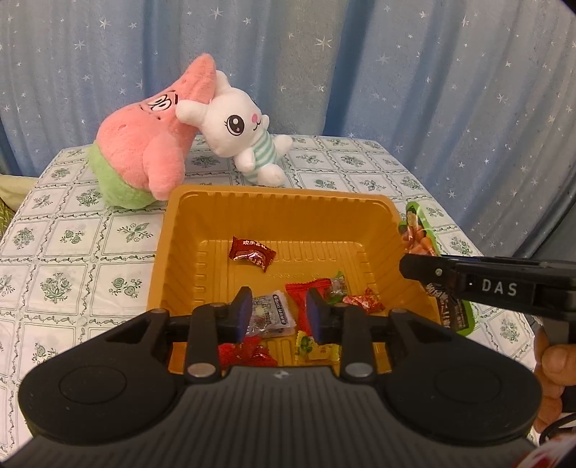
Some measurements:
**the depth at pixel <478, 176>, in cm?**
67.8 cm.

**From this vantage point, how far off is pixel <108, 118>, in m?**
0.287 m.

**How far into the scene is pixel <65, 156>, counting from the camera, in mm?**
425 mm.

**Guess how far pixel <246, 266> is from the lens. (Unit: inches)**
11.9 in.

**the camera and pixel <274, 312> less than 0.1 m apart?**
No.

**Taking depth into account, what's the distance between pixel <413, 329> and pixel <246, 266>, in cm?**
23.7 cm.

